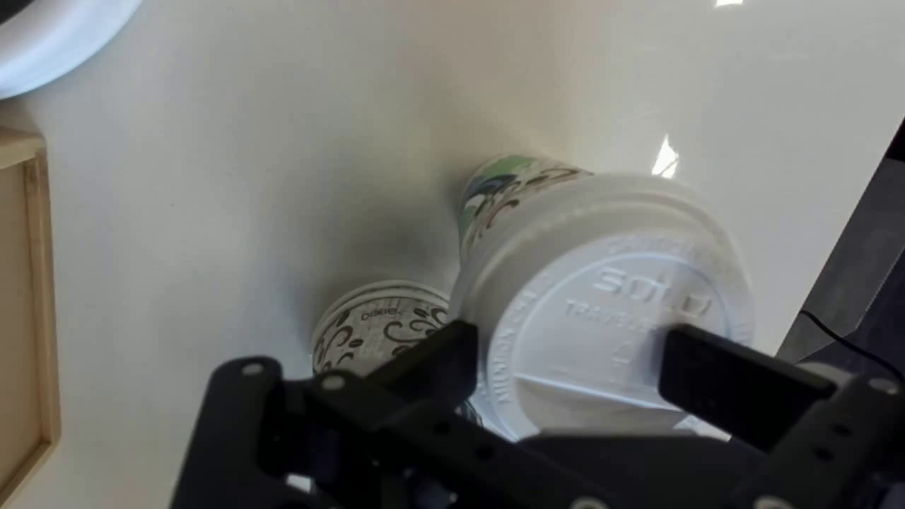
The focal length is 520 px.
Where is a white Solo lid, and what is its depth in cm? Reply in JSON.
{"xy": [604, 264], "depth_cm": 12.4}
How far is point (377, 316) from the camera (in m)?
0.23
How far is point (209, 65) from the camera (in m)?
0.21
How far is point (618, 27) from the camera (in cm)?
22.5
